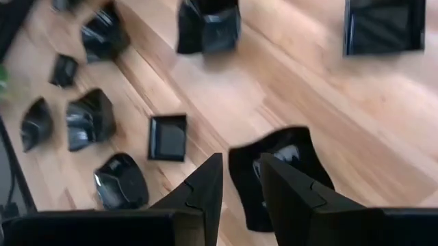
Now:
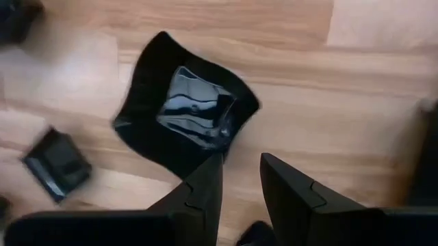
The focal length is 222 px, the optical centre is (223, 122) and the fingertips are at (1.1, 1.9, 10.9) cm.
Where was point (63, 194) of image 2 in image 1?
[153, 156]
